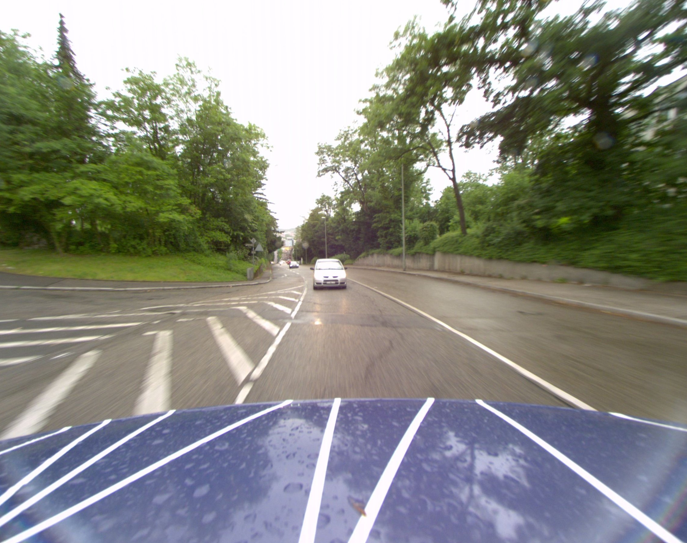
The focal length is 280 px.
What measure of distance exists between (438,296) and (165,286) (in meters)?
13.8

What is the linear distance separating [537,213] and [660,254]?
395 centimetres

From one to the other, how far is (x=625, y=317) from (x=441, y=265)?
14.2 m

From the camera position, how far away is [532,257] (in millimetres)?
12288

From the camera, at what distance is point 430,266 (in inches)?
873

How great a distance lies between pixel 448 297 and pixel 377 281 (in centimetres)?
754

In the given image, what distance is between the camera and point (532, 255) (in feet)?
40.6

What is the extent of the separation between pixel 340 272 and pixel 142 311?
864 cm

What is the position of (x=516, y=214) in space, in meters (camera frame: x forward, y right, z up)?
(12.62, 7.88, 2.58)

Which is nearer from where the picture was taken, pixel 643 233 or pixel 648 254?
pixel 648 254

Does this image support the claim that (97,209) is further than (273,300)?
Yes

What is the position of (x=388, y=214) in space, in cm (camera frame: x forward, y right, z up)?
(3108, 507, 651)

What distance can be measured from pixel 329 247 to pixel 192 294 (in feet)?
168

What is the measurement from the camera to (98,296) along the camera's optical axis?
11588 mm

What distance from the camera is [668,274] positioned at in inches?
311

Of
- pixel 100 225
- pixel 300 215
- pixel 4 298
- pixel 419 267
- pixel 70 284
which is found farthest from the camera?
pixel 300 215

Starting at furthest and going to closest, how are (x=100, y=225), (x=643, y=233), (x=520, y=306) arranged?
(x=100, y=225) → (x=643, y=233) → (x=520, y=306)

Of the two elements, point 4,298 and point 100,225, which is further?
point 100,225

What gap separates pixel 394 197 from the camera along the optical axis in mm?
32570

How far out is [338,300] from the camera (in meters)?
10.6

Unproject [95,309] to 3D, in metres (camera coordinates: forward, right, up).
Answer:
(9.18, -8.34, -1.28)

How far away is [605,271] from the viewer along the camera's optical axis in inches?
377

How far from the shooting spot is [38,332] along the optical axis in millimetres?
6424
